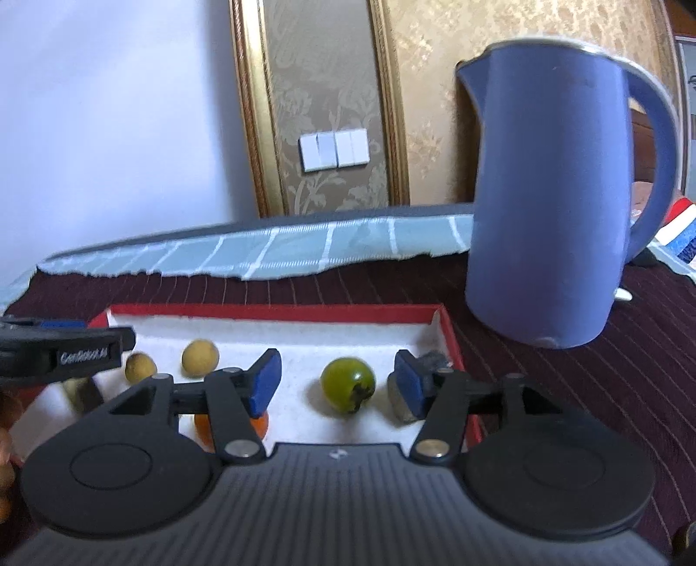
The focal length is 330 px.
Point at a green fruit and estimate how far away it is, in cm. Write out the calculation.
Position in the image: (346, 378)
Endpoints: (328, 364), (365, 400)
Apparent size = √((365 − 328)² + (400 − 364)²) = 52 px
Real size ≈ 3.0 cm
Distance = focal length × real size ÷ apparent size = 330 × 3.0 ÷ 52 = 19.0 cm
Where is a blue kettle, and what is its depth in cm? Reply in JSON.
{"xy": [554, 238], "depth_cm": 18.7}
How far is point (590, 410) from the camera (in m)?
0.149
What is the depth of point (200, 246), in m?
0.499
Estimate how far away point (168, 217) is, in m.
0.843
